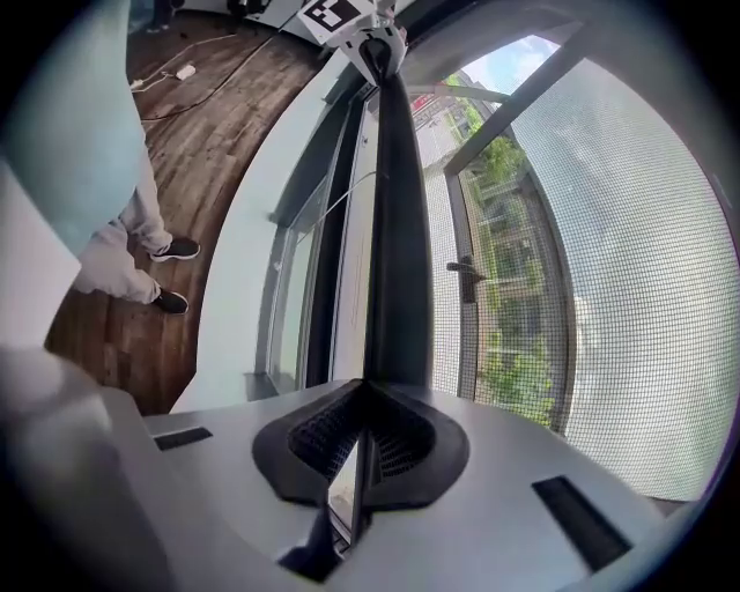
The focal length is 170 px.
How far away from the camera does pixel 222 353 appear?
696 mm

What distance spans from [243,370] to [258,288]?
441mm

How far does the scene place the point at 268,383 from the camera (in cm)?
70.7

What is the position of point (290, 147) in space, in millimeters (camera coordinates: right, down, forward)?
(-555, -1065, 984)

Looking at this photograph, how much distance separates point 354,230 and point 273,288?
84.9 cm

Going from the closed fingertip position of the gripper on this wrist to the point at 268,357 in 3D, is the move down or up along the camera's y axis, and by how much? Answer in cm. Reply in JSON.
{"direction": "down", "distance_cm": 29.0}

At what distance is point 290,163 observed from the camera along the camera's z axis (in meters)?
0.982

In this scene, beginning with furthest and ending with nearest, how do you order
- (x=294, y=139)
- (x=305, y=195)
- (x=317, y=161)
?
1. (x=294, y=139)
2. (x=305, y=195)
3. (x=317, y=161)

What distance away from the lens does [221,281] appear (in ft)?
2.409

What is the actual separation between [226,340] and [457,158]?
3.988 feet

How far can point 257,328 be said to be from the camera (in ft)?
2.719

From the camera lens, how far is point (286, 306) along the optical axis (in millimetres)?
912

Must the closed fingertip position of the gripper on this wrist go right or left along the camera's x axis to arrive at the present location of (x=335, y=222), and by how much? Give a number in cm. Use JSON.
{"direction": "left", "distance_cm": 3.5}

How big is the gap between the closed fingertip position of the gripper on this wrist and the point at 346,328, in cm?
10.7

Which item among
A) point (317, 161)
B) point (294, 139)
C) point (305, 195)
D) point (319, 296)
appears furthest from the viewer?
point (294, 139)

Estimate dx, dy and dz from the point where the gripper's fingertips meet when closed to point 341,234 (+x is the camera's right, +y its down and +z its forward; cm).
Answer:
(-2.7, -13.3, 11.6)

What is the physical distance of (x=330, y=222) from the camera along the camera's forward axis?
0.217 metres

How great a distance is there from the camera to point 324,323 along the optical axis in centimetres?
19.8

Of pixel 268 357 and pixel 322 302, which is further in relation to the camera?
pixel 268 357

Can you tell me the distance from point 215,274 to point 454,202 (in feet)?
3.502

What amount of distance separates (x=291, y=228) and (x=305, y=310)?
976 millimetres

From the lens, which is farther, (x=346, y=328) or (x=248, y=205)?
(x=248, y=205)

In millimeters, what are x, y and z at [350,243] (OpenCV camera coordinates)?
(-22, -68, 228)

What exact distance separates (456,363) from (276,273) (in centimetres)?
96.0

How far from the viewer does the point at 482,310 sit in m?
0.359

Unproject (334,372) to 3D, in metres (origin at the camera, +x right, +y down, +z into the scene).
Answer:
(-0.037, 0.090, 0.188)

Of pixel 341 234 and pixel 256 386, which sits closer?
pixel 341 234
